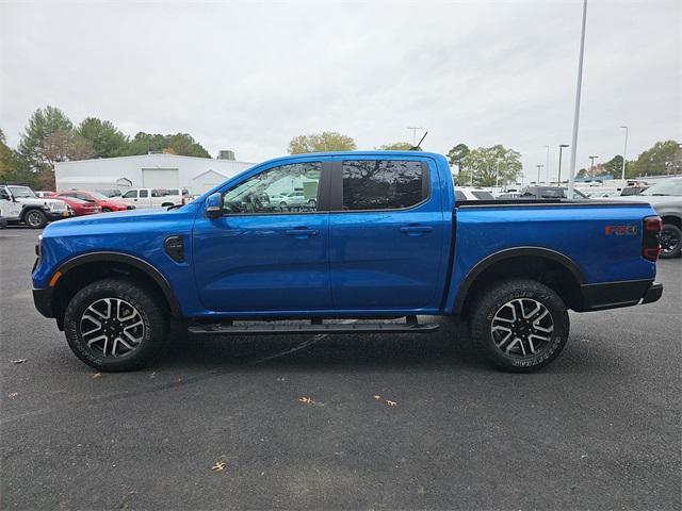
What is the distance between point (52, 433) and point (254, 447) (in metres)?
1.40

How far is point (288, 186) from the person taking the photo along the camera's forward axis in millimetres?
3959

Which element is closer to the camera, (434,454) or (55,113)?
(434,454)

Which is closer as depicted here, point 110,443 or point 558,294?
point 110,443

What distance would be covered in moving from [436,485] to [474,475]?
25 centimetres

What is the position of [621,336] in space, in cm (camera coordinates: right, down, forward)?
(310, 90, 491)

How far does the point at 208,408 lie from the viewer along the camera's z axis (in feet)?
10.9

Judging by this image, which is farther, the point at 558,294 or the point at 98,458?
the point at 558,294

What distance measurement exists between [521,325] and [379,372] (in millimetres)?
1305

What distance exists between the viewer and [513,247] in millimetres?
3762

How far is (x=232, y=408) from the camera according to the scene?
3.31 m

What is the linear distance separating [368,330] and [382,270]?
532 millimetres

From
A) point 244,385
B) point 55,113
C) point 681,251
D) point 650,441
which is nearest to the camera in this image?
point 650,441

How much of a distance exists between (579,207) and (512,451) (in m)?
2.23

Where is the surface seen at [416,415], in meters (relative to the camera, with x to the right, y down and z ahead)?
(0.54, 1.15, 3.19)

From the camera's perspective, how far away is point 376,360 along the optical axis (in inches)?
168

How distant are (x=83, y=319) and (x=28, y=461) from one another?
56.8 inches

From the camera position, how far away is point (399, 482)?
2.46 m

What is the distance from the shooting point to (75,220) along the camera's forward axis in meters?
4.07

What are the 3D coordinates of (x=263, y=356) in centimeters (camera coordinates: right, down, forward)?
(-76, 99, 438)

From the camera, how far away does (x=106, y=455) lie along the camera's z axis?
2.74 m

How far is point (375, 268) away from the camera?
152 inches

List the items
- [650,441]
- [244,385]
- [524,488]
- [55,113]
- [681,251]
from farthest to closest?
[55,113] > [681,251] > [244,385] > [650,441] > [524,488]
